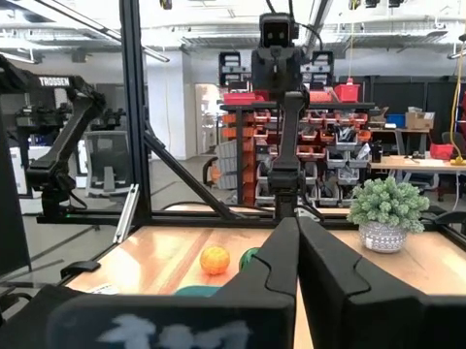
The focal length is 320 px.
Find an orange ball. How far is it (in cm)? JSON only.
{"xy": [213, 261], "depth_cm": 52.7}
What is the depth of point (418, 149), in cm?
349.8
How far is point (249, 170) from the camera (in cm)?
254.7
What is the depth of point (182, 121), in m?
4.919
